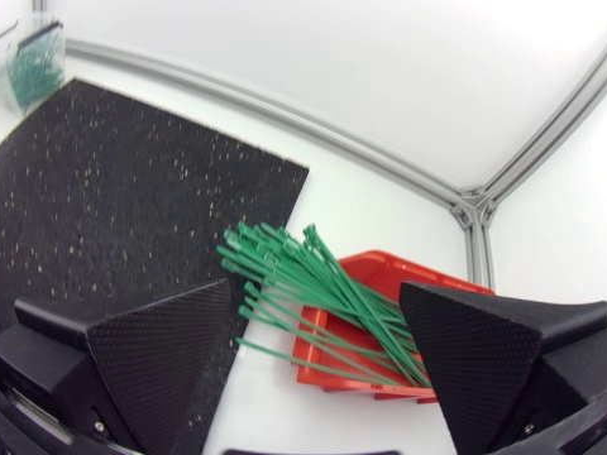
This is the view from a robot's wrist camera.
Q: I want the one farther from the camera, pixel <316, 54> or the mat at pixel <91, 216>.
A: pixel <316, 54>
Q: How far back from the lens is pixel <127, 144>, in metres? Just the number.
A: 0.397
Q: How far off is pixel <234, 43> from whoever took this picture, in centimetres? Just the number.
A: 45.7
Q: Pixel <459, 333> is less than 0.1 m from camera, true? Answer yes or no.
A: yes
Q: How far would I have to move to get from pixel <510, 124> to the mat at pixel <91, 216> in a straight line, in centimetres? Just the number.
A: 70.8
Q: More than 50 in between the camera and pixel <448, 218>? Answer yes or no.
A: no
